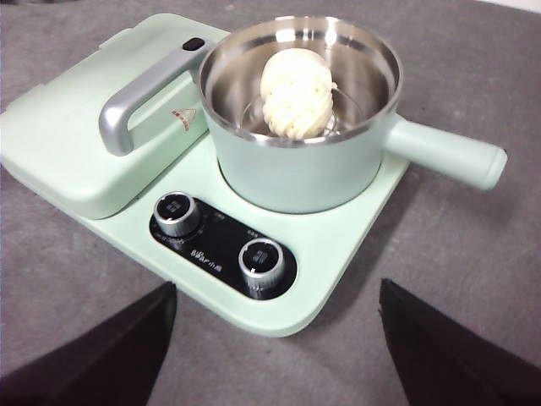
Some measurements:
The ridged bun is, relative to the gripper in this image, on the right.
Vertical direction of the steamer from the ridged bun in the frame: down
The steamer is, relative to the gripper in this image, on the right.
